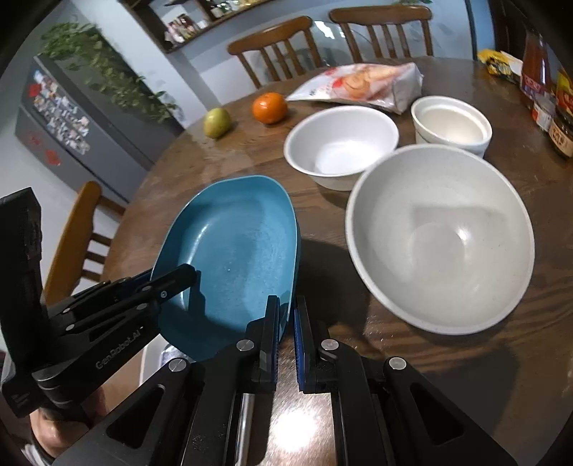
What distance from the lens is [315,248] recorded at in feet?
0.676

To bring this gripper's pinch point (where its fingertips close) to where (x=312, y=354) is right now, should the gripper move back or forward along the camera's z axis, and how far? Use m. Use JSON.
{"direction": "back", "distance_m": 0.057}

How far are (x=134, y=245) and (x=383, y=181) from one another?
0.432 m

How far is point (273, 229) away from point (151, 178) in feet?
1.678

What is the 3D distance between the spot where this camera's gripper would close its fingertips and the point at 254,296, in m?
0.024

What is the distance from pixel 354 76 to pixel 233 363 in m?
0.362

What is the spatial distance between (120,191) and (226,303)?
1521 millimetres

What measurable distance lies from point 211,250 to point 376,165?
0.145 m

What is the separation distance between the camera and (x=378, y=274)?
0.432 ft

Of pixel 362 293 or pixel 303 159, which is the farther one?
pixel 303 159

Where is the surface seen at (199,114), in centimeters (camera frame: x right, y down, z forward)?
(-53.9, -82.9, 114.4)

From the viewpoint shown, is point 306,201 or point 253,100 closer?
point 306,201

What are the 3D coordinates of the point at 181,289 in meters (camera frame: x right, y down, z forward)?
(-0.077, 0.033, 0.149)

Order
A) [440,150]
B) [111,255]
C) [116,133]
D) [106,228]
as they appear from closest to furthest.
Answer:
[440,150], [111,255], [116,133], [106,228]

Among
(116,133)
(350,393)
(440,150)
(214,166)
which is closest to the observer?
(350,393)

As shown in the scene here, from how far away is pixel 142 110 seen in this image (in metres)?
0.899

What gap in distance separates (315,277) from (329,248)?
3.0 cm

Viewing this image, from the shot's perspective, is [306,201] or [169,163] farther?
[169,163]

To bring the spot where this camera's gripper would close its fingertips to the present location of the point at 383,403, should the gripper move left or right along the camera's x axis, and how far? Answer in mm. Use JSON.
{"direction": "right", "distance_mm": 33}

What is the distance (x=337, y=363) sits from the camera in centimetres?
6.6

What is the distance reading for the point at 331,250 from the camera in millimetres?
199

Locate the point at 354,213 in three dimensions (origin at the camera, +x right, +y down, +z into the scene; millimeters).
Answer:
(46, -21, 141)

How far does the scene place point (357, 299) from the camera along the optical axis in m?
0.169

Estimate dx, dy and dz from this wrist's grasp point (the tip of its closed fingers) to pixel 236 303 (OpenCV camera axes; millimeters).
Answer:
(-34, 3, 14)

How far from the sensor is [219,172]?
1.107 feet

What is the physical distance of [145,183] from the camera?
1.624 feet

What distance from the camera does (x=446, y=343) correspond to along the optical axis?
0.122 metres
